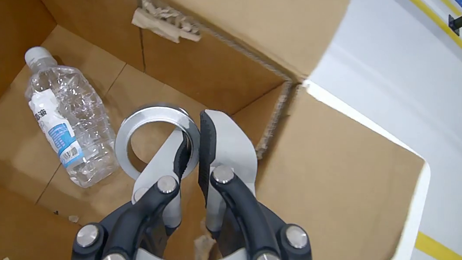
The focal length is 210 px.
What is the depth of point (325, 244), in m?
0.152
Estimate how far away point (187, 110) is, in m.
0.318
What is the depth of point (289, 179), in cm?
15.8
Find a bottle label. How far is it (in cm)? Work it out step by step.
Pixel: (59, 133)
Edges: (37, 92), (75, 164)
Apparent span = √((75 - 37)² + (164 - 92)²) = 81 px
Actual span ≈ 9.3 cm
Distance = focal length × actual span / apparent span = 210 × 9.3 / 81 = 24.1 cm
